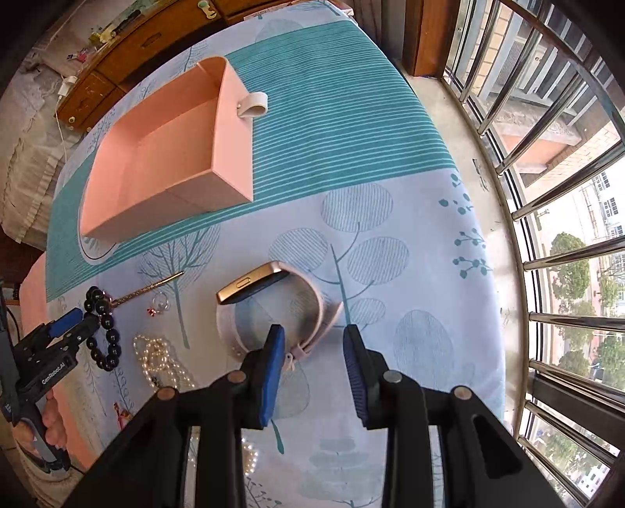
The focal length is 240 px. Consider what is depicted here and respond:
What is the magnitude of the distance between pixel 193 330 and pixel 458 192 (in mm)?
207

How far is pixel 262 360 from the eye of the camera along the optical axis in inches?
3.42

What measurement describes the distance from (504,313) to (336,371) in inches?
20.83

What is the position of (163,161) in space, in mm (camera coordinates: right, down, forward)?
(-144, -103, 179)

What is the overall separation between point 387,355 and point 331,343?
0.034m

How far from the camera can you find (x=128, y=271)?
0.178 metres

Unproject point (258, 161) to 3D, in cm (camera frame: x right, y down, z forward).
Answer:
(-4.0, -7.8, 15.8)

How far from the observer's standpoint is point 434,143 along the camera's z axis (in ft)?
0.437

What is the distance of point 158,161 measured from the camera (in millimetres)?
180

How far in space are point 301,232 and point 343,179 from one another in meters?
0.043

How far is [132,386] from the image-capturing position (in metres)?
0.169

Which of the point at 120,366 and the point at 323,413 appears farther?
the point at 120,366

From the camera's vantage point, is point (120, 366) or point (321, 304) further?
point (120, 366)

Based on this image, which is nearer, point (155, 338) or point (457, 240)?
point (457, 240)

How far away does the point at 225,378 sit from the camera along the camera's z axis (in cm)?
7.4

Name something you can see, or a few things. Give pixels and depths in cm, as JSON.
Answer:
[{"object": "pink watch", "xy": [270, 297], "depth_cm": 14.7}]

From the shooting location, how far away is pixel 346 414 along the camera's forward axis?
130 millimetres

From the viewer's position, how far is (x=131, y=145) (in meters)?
0.188
